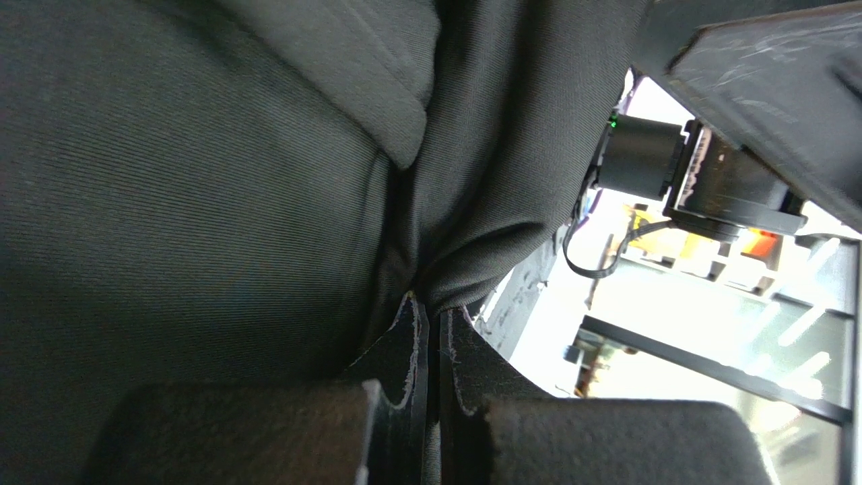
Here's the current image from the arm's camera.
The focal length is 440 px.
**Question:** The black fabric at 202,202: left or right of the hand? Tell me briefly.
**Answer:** Left for the black fabric at 202,202.

